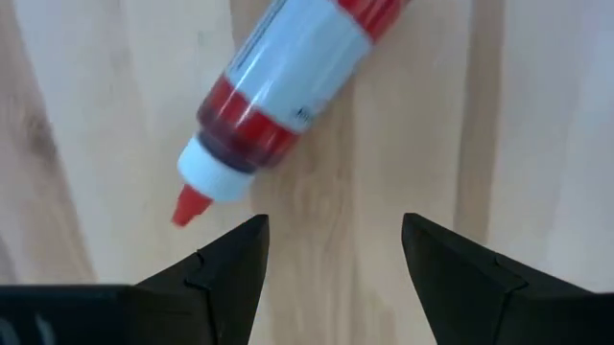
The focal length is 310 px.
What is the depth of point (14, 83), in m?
0.131
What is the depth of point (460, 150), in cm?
13.0
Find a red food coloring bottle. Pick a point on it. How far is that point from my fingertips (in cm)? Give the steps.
Where the fingertips would meet: pixel (337, 229), depth: about 11.0 cm
Red food coloring bottle: pixel (287, 66), depth: about 9.2 cm
Ahead = object depth - fingertip depth = 9.2 - 11.0 = -1.8 cm
Right of the fingertips: about -1.7 cm
Down from the fingertips: about -5.1 cm
Distance = sqrt(ahead^2 + right^2 + down^2) = sqrt((-1.8)^2 + (-1.7)^2 + (-5.1)^2) = 5.7 cm
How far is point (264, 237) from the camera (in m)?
0.097
